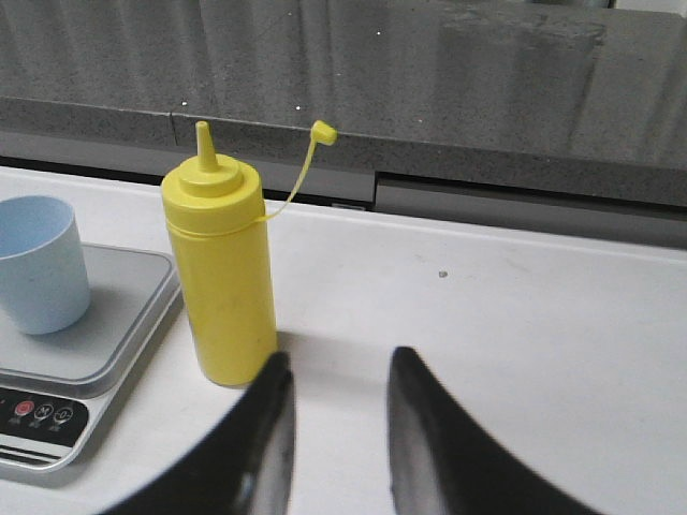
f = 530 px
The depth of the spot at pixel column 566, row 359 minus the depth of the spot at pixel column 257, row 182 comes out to 12cm.
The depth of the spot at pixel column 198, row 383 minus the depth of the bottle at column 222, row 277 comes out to 8cm.
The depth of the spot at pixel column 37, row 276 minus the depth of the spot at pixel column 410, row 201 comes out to -24cm.
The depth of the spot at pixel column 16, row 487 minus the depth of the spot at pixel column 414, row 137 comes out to -20cm.
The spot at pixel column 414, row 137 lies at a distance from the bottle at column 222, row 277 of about 29cm.
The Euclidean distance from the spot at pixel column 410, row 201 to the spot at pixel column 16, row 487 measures 43cm.
